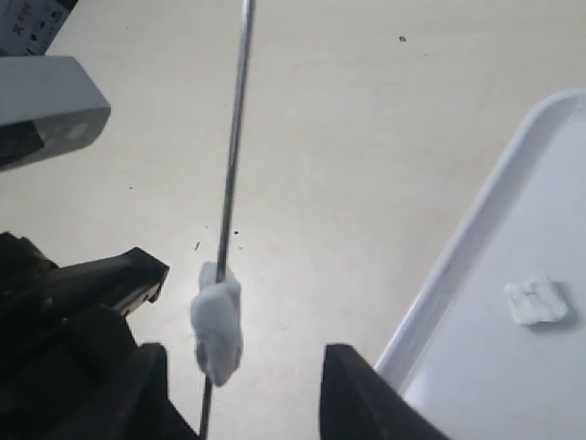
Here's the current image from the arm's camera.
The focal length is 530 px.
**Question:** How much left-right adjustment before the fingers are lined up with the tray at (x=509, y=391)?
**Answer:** 14 centimeters right.

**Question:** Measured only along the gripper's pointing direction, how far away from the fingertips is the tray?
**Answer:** Approx. 13 centimeters.

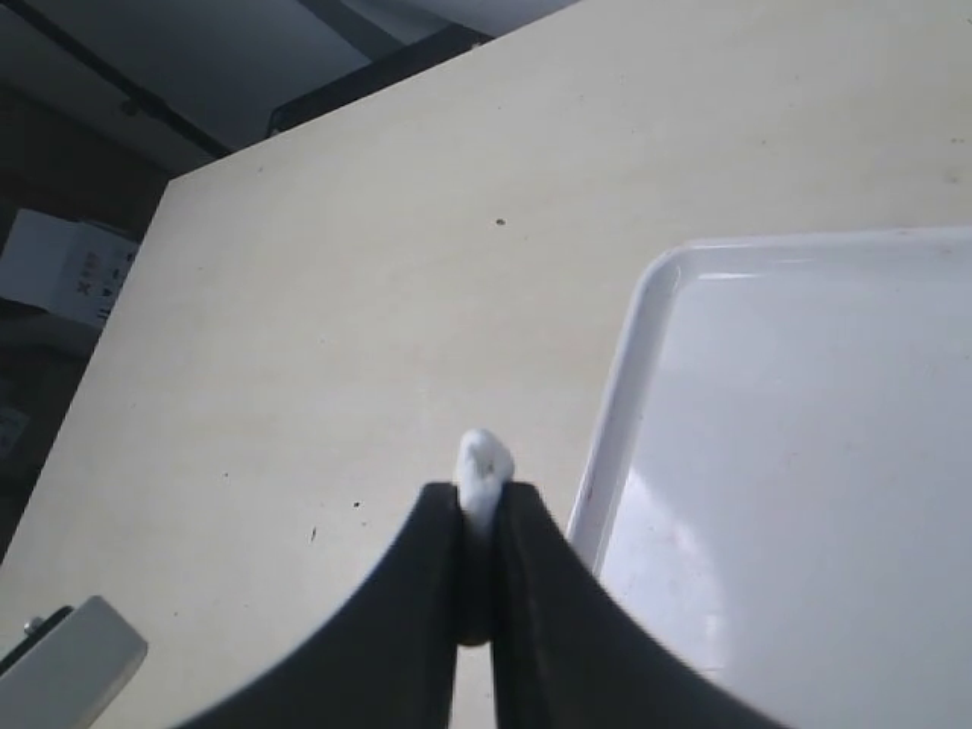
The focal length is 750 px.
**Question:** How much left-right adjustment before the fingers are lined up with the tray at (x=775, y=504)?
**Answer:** 12 centimeters right.

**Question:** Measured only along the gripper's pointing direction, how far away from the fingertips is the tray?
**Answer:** Approx. 16 centimeters.

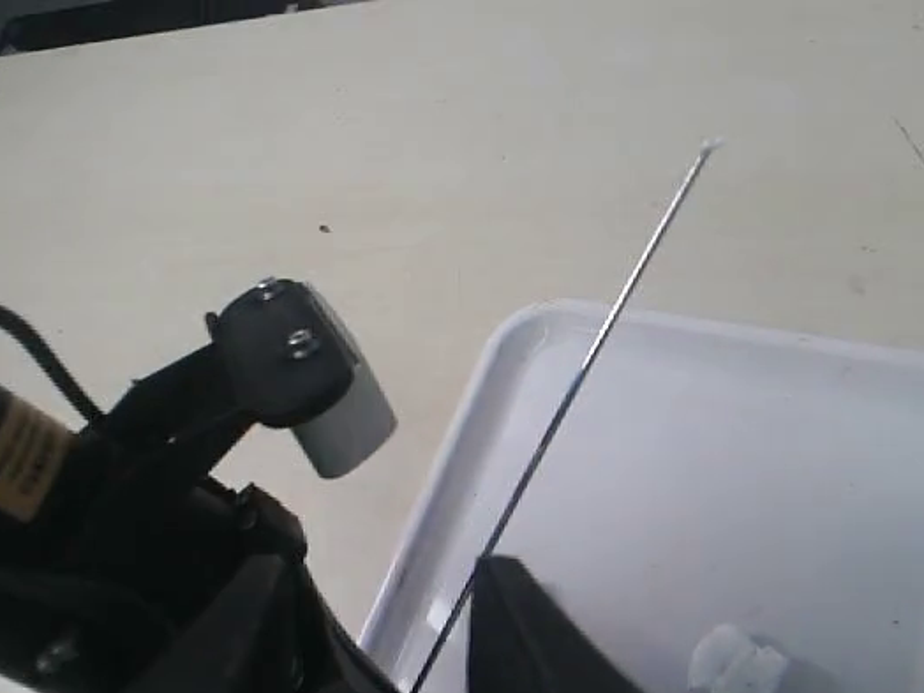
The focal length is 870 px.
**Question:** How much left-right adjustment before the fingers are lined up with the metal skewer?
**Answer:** 15 centimeters right.

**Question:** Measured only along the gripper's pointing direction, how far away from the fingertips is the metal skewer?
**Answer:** Approx. 30 centimeters.

